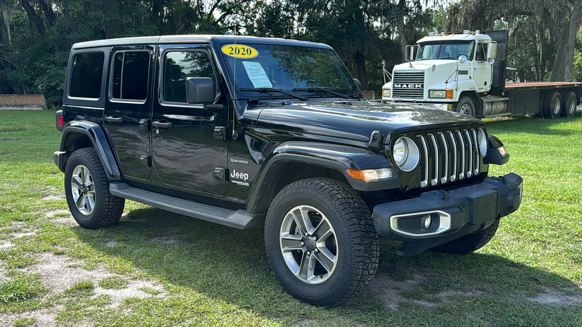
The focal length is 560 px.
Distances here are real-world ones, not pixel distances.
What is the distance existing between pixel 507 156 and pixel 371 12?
28.4m

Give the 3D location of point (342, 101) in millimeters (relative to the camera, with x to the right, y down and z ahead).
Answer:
(456, -547, 4940)

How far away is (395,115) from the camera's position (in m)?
4.15

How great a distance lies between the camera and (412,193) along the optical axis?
3.96 m

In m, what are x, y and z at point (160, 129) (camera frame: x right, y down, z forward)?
(-1.19, -0.31, 5.17)

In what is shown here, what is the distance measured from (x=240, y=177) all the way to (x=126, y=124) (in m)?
1.64

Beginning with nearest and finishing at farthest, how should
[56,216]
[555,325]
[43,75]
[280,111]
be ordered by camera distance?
[555,325] → [280,111] → [56,216] → [43,75]

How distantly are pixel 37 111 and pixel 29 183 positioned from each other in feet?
62.0

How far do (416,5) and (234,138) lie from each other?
1141 inches

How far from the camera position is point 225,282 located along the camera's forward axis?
173 inches

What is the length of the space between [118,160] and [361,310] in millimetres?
3074

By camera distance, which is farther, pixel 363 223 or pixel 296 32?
pixel 296 32

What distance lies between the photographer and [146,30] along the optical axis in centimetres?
2835

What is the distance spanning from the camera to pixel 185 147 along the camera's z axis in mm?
4960

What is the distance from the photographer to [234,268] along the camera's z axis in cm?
473

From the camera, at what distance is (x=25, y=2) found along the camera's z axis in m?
29.6

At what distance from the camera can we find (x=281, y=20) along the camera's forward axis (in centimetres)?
3348

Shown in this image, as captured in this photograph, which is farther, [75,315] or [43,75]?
[43,75]

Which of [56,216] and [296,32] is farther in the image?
[296,32]

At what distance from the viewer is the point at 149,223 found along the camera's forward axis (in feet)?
20.6

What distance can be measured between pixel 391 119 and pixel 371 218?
0.75 meters

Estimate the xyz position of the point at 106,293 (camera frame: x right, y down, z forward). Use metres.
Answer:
(-1.36, 0.96, 4.21)

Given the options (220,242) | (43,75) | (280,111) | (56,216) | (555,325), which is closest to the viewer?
(555,325)
